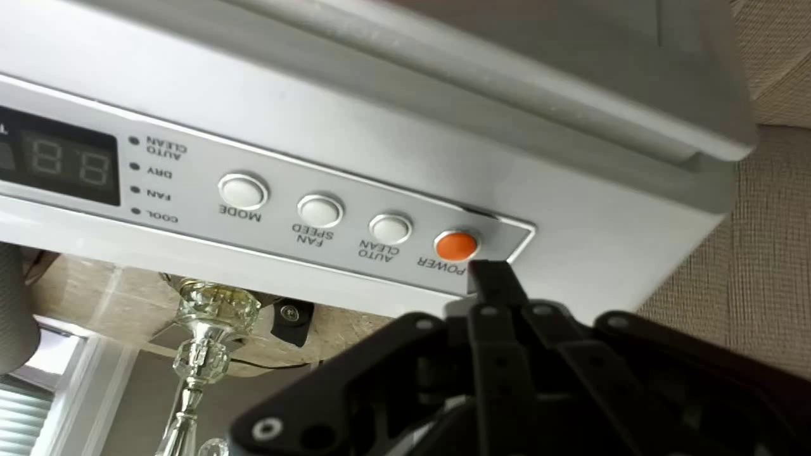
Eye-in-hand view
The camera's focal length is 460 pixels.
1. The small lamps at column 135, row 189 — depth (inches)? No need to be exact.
It's 6 in away.
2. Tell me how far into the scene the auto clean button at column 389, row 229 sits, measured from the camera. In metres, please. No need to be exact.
Roughly 0.17 m from the viewpoint.
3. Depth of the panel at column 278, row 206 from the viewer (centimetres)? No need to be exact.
16 cm, roughly.
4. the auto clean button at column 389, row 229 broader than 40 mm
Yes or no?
No.
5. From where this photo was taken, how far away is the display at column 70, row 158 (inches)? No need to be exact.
6 in or so.
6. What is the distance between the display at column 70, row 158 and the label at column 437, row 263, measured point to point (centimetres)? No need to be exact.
It's about 13 cm.
